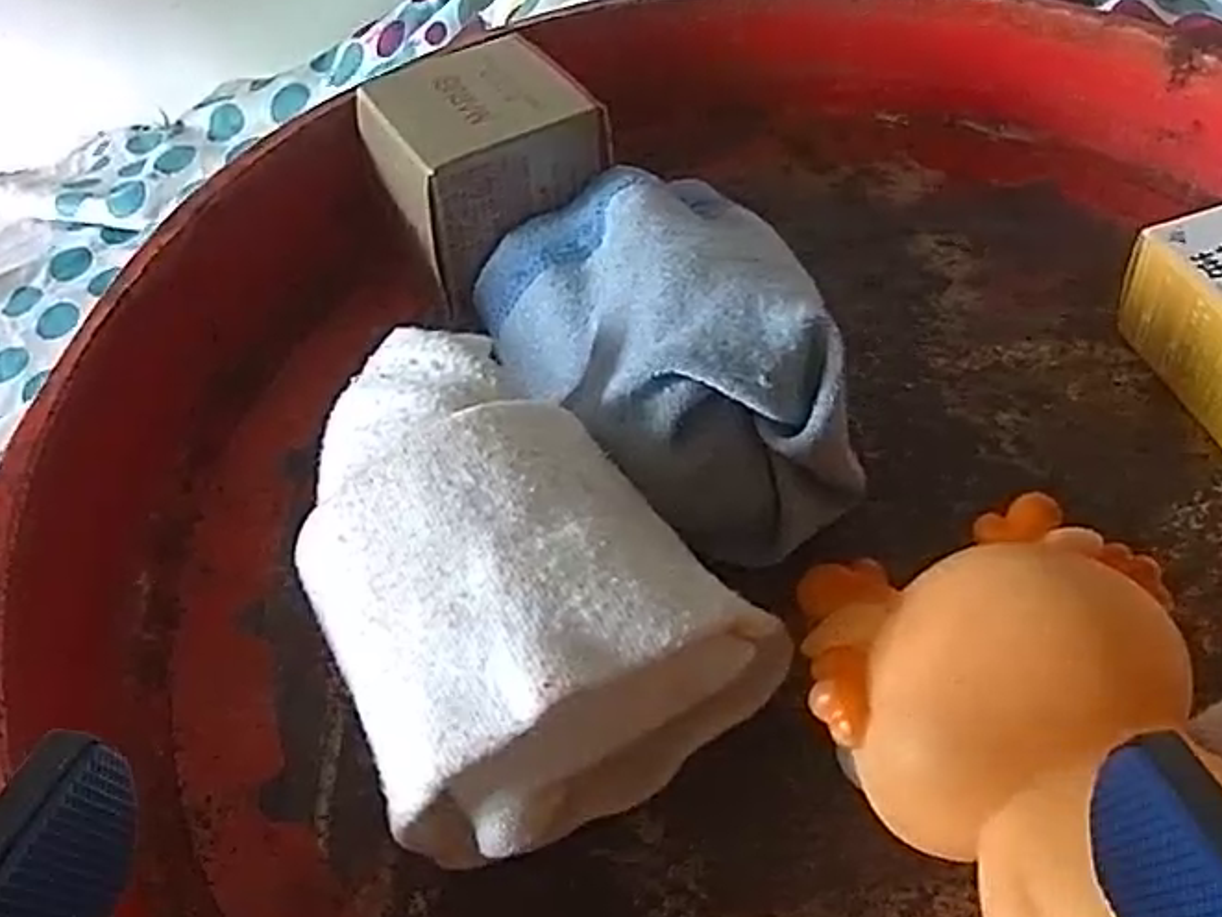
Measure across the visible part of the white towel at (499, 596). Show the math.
Physical span ~ 5.1 cm
Endpoints: (366, 731), (620, 475)
Span in pixels = sqrt((620 - 366)**2 + (731 - 475)**2) = 361 px
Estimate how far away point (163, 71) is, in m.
0.604
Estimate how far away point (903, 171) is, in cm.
29.2
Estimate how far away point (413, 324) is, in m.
0.259
